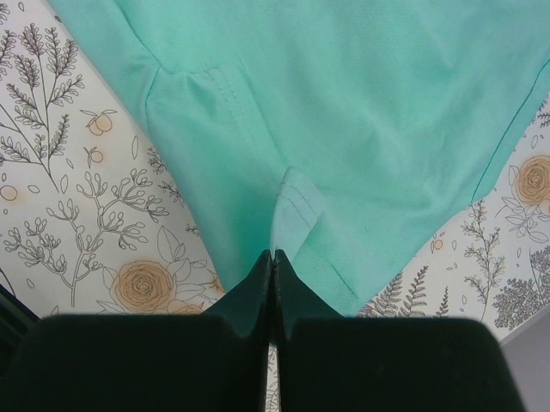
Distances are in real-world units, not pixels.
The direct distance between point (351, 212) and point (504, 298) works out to 7 inches.
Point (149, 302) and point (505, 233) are 11 inches apart.
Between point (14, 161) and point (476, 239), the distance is 13 inches.
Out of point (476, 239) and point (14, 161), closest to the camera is point (14, 161).
